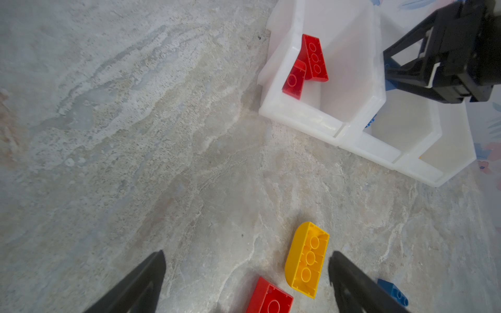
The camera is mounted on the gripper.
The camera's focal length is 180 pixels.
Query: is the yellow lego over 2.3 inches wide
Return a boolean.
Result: false
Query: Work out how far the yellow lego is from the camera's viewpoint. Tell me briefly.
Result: 7.7 inches.
